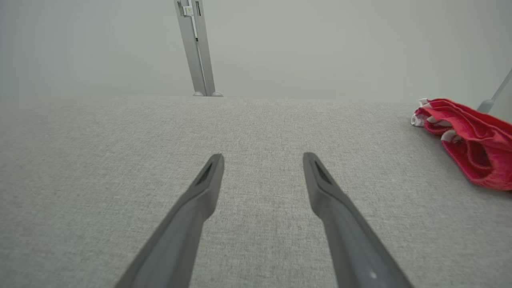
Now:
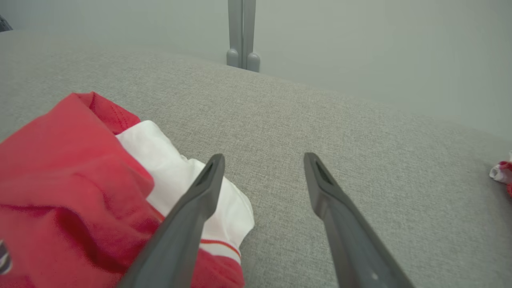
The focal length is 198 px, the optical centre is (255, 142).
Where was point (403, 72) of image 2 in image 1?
[342, 81]
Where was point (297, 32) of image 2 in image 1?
[248, 67]
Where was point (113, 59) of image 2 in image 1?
[87, 102]
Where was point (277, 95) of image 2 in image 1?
[229, 103]
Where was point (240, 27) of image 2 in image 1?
[200, 72]
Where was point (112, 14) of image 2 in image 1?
[86, 81]
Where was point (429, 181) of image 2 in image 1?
[358, 135]
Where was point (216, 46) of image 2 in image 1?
[183, 92]
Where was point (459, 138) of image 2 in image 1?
[383, 107]
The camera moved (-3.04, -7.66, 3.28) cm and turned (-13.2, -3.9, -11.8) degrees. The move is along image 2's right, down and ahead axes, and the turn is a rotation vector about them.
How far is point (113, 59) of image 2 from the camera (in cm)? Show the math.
Same point in image 1: (87, 102)
Lens distortion: small
Corrected for the turn = (87, 102) rotated by (13.2, 3.9, 11.8) degrees = (111, 20)
Parallax in y = 20 - 59 = -39 px
Pixels from centre = 20 - 142 = -122 px
Depth = (focal length * move down - pixels from centre * move ahead) / parallax = (198 * (-7.66) - (-122) * 3.28) / (-39) = (-1516.68 - (-400.16)) / (-39) = -1116.52 / (-39) = 28.6 cm
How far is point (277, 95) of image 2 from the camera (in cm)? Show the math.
Same point in image 1: (229, 103)
Lens distortion: small
Corrected for the turn = (229, 103) rotated by (13.2, 3.9, 11.8) degrees = (255, 50)
Parallax in y = 50 - 95 = -45 px
Pixels from centre = 50 - 142 = -92 px
Depth = (focal length * move down - pixels from centre * move ahead) / parallax = (198 * (-7.66) - (-92) * 3.28) / (-45) = (-1516.68 - (-301.76)) / (-45) = -1214.92 / (-45) = 27.0 cm
